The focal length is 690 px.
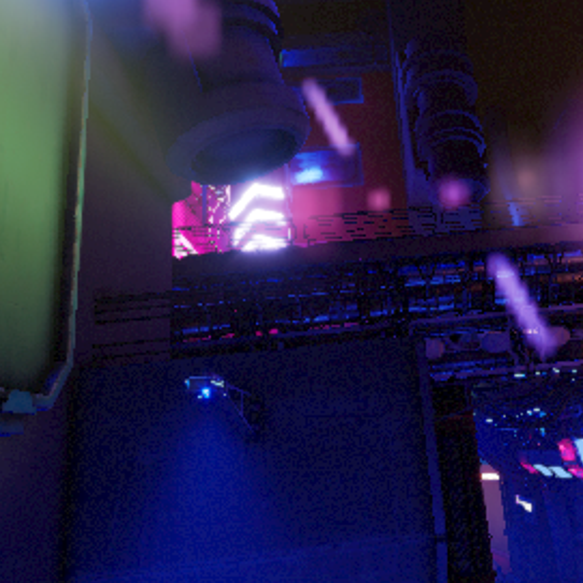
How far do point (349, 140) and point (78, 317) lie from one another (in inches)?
2692

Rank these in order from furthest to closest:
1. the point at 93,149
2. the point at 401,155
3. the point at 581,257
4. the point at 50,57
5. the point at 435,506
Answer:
the point at 401,155 → the point at 581,257 → the point at 93,149 → the point at 435,506 → the point at 50,57

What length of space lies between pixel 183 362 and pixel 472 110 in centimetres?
5799

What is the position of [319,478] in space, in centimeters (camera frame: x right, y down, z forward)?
(49, 253, 1010)

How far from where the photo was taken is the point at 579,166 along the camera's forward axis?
7185cm

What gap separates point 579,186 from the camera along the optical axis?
7390 cm

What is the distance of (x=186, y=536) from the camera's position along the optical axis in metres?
10.2

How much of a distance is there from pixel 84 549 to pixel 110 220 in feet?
16.8

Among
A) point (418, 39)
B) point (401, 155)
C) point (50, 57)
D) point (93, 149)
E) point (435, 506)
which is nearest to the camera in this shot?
point (50, 57)

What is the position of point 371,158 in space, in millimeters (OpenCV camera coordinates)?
(9219, -15200, 75635)

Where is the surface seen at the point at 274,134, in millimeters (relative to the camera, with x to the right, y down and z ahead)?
(-250, -2935, 12608)

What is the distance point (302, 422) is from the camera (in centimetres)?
1029

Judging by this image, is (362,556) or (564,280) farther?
(564,280)

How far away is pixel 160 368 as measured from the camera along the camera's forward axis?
10.7 metres

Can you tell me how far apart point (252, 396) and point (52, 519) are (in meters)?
2.85

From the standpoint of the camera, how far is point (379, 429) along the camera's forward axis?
1013 centimetres

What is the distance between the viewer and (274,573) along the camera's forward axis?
10.1m

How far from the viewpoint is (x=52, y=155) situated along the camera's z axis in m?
8.70

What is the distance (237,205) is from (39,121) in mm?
57433

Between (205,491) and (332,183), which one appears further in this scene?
(332,183)

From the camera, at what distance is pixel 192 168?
41.5 feet

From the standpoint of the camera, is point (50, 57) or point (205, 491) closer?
point (50, 57)

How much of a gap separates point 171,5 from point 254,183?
54.4 m
